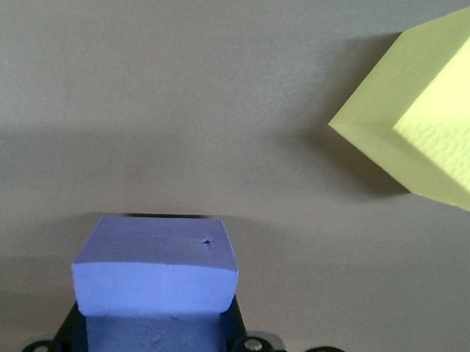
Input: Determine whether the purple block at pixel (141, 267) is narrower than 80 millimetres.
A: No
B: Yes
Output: B
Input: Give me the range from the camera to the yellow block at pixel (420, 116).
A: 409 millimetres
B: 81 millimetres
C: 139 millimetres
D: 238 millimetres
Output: C
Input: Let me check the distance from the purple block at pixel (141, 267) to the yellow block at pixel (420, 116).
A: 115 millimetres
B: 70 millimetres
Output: A
